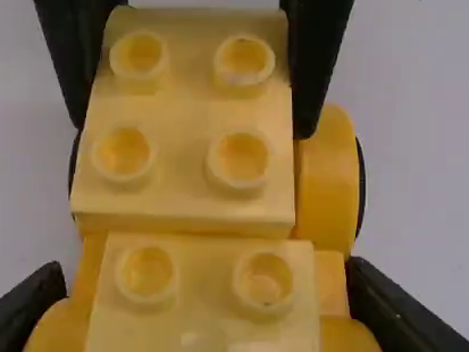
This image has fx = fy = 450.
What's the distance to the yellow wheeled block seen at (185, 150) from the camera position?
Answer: 67 millimetres
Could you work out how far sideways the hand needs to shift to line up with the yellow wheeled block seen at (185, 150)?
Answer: 3 millimetres left
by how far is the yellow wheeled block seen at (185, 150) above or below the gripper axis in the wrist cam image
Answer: 40 millimetres up
